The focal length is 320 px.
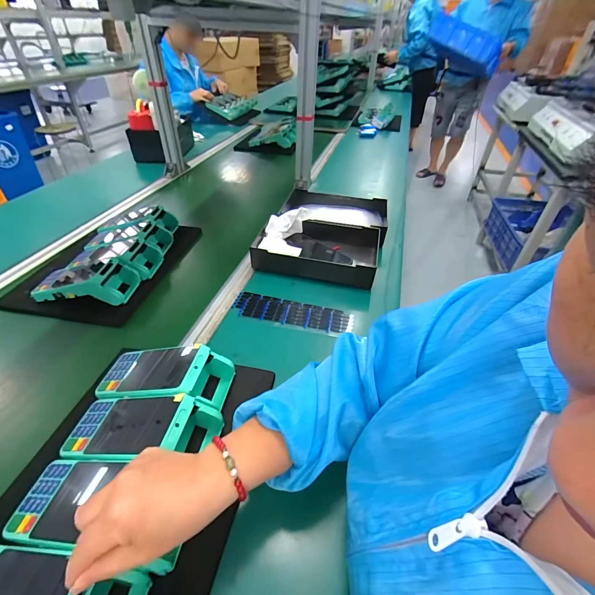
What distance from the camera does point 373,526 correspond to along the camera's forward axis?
237 millimetres

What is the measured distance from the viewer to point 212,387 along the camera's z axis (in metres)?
0.453

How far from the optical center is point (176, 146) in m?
1.062

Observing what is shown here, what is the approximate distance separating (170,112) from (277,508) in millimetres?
1104

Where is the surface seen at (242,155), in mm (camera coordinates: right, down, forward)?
(-218, -563, 1276)

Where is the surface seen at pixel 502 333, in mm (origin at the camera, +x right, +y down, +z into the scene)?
(132, 23, 207)

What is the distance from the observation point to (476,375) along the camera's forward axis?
0.222m

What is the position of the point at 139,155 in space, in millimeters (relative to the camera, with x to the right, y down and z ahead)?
(-567, -511, 1158)

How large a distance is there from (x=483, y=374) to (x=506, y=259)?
6.071 ft

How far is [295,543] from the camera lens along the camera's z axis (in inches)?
13.22

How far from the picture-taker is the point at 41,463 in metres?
0.362

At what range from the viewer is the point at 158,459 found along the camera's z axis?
0.896 feet

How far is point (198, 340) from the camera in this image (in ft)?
1.748

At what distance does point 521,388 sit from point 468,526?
8.6cm

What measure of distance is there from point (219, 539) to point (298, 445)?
136 millimetres

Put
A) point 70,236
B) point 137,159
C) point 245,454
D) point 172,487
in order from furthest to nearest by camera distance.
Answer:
point 137,159
point 70,236
point 245,454
point 172,487

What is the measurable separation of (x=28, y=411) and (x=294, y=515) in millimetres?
497

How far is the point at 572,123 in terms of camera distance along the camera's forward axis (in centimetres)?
141.7

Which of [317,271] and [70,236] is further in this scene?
[70,236]

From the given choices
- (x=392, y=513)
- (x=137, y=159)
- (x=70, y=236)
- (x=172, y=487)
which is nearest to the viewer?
(x=392, y=513)

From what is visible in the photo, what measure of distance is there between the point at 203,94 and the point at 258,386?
1.699 meters

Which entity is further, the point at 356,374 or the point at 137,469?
the point at 356,374

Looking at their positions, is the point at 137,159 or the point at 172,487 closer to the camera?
the point at 172,487
